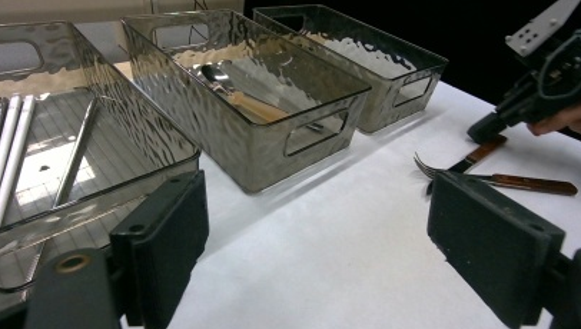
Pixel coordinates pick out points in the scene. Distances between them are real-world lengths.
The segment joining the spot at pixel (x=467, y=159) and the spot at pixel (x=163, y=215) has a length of 38.4 cm.
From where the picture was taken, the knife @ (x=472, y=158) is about 37.1 cm away.
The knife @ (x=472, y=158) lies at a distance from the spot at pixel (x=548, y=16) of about 16.6 cm.
